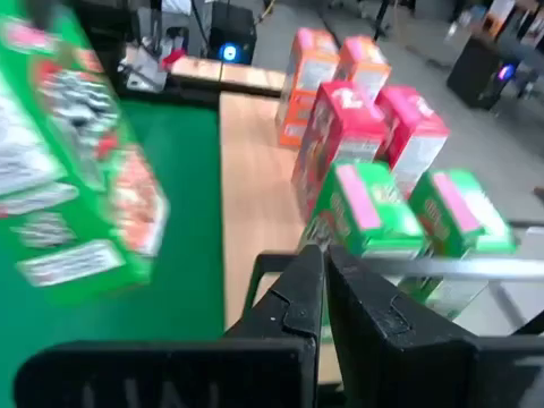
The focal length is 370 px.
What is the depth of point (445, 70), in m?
3.738
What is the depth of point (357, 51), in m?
0.412
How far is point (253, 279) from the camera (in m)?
0.160
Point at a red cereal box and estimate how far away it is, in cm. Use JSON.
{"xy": [417, 136], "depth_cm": 31.5}
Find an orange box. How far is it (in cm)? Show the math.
Pixel: (314, 52)
Edges: (293, 146), (320, 31)
Size in the image = √((320 − 293)² + (146 − 31)²) = 118 px
Real size ≈ 13.3 cm
Distance = focal length × real size / size in the image = 370 × 13.3 / 118 = 41.7 cm
